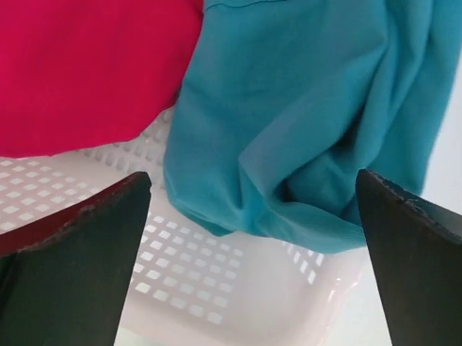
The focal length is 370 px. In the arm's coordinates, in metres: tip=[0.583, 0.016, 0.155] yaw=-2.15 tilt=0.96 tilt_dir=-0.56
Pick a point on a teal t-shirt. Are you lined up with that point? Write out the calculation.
Teal t-shirt: pixel (273, 128)
Where the gripper would land if lowered straight down: (254, 177)
Error right in the image ≈ 0.009 m
Error up in the image ≈ 0.023 m
Image right, in the arm's axes = (cos(yaw), sin(yaw)) = (cos(-2.15), sin(-2.15)) = (-0.547, -0.837)
Image up, in the arm's axes = (-sin(yaw), cos(yaw)) = (0.837, -0.547)
Move = error right × image right + error up × image up = 0.009 × (-0.547, -0.837) + 0.023 × (0.837, -0.547) = (0.014, -0.020) m
New position = tip + move = (0.583, 0.016) + (0.014, -0.020) = (0.597, -0.004) m
Length of the move = √(0.014² + (-0.020)²) = 0.024 m
Lined up (within 0.02 m)? 0.024 ≥ 0.02, so no
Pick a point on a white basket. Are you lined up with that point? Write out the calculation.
White basket: pixel (235, 296)
Where the gripper would land if lowered straight down: (254, 177)
Error right in the image ≈ -0.014 m
Error up in the image ≈ -0.071 m
Image right, in the arm's axes = (cos(yaw), sin(yaw)) = (cos(-2.15), sin(-2.15)) = (-0.547, -0.837)
Image up, in the arm's axes = (-sin(yaw), cos(yaw)) = (0.837, -0.547)
Move = error right × image right + error up × image up = -0.014 × (-0.547, -0.837) + (-0.071) × (0.837, -0.547) = (-0.052, 0.051) m
New position = tip + move = (0.583, 0.016) + (-0.052, 0.051) = (0.531, 0.067) m
Length of the move = √((-0.052)² + 0.051²) = 0.073 m
Lined up (within 0.02 m)? 0.073 ≥ 0.02, so no
